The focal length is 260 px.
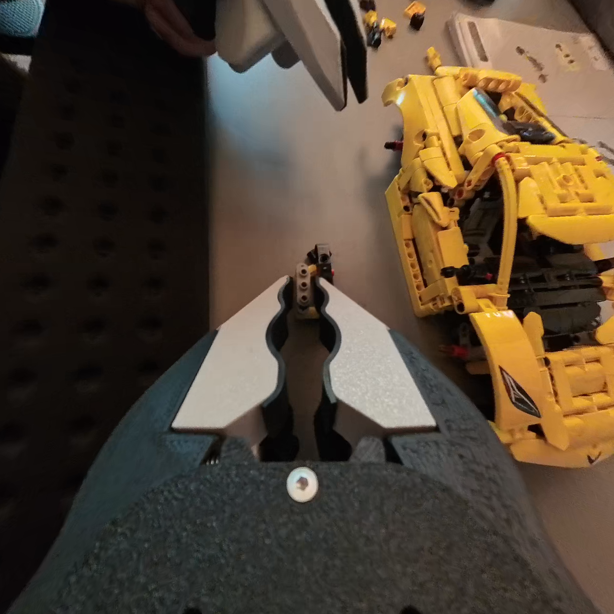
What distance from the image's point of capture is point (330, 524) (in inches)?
1.75

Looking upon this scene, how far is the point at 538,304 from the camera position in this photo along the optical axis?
5.51 inches

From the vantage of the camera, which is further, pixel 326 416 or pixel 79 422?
pixel 79 422

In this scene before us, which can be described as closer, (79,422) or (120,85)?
(79,422)

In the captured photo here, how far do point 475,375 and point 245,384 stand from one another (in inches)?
6.38

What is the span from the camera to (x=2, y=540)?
3.72 inches

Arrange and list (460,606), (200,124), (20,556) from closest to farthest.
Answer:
1. (460,606)
2. (20,556)
3. (200,124)

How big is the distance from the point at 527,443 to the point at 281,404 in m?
0.133

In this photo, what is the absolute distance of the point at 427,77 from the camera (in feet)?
0.576

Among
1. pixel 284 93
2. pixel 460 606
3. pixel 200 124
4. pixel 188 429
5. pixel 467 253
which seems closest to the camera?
pixel 460 606

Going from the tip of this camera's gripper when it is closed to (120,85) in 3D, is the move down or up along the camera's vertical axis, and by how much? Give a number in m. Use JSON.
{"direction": "up", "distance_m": 0.125}

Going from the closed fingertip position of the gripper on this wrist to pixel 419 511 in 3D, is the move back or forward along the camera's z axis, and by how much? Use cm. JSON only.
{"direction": "back", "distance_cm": 10.6}

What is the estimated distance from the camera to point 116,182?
0.145 meters

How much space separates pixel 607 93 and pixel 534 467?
15.62 inches

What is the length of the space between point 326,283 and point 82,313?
11.7 centimetres

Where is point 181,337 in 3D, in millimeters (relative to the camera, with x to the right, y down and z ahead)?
(-65, 16, 133)

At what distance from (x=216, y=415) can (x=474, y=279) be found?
145 mm

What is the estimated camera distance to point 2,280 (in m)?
0.118

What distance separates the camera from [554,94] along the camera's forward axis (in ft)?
0.870

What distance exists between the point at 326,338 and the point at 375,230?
0.118 metres

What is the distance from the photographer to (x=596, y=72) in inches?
11.37

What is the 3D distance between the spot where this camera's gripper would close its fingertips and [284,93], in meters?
0.177

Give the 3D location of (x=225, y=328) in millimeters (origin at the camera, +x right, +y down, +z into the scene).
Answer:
(-30, 8, 96)

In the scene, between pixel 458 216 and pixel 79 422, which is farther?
pixel 458 216

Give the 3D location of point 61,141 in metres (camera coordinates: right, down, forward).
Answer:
(-0.137, -0.092, 0.144)

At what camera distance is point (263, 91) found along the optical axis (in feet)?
0.701

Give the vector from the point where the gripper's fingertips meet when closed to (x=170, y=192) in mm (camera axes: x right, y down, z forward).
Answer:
(-80, -52, 0)
